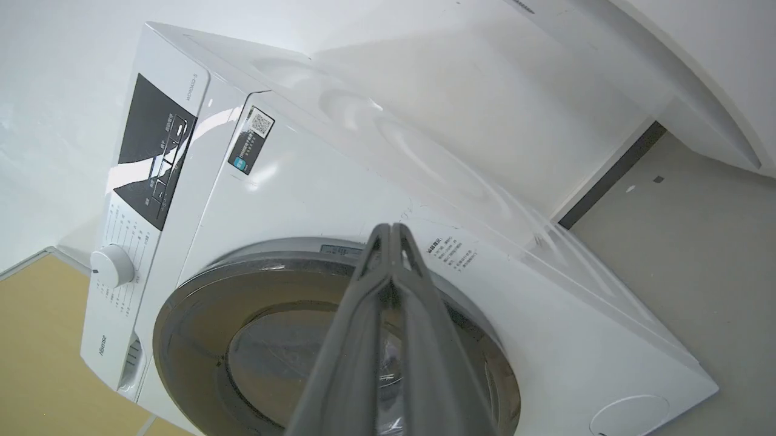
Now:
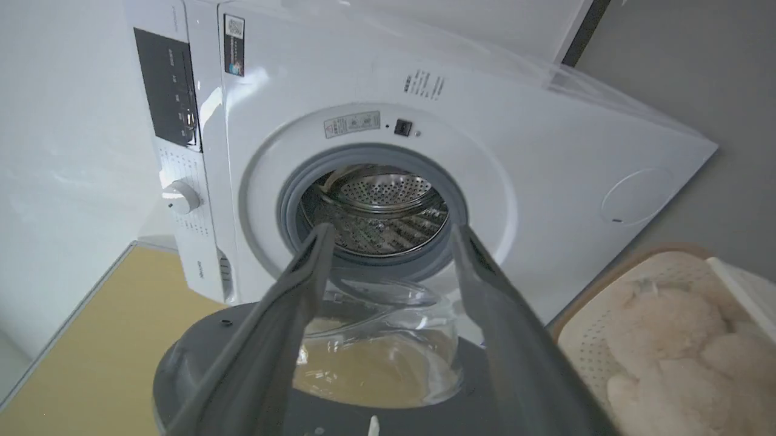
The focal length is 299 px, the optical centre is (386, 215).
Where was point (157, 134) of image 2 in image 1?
[116, 189]
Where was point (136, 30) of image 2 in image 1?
[140, 77]
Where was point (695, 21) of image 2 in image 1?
[690, 241]
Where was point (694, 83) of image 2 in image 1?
[687, 302]
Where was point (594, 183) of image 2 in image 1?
[593, 394]
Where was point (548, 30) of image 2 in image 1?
[548, 197]
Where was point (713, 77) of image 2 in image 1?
[708, 303]
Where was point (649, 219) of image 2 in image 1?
out of view
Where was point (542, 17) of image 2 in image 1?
[545, 184]
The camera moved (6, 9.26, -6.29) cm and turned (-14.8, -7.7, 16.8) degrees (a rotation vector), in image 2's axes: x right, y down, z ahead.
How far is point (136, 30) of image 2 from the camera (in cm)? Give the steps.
In image 1: (140, 77)
Lens distortion: too large to triangulate
Depth by eye ≈ 36.2 cm
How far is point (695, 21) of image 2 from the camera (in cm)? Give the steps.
In image 1: (690, 241)
Lens distortion: too large to triangulate
Depth by eye ≈ 49.7 cm
